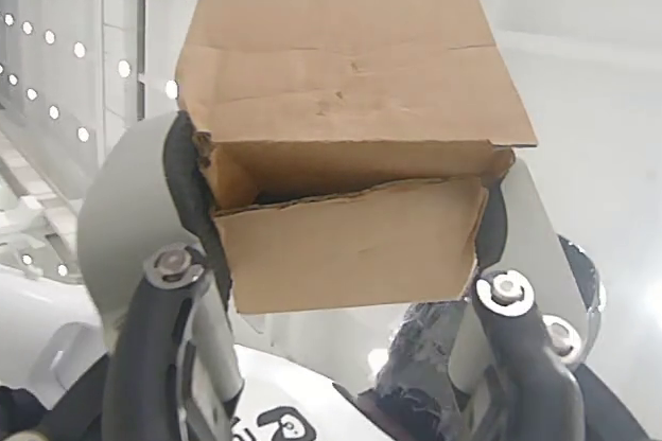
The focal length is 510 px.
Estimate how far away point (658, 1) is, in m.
5.083
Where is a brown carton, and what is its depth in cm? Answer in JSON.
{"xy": [354, 107], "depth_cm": 11.4}
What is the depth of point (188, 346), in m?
0.082
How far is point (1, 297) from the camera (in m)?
0.405
